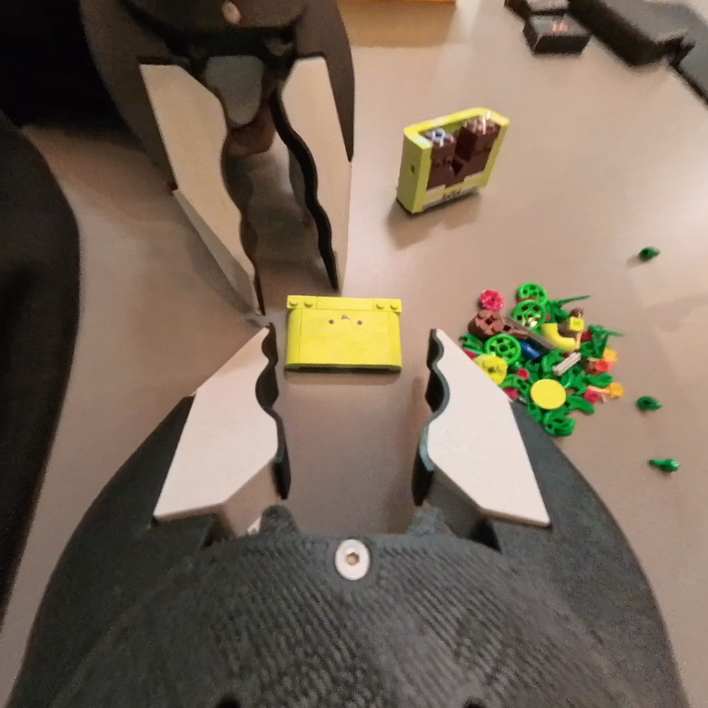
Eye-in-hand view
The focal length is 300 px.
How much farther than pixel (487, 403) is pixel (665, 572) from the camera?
~5.4 centimeters
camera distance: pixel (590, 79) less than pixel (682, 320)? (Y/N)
N
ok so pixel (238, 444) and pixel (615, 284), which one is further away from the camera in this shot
pixel (615, 284)
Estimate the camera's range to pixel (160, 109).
~11.4 centimeters
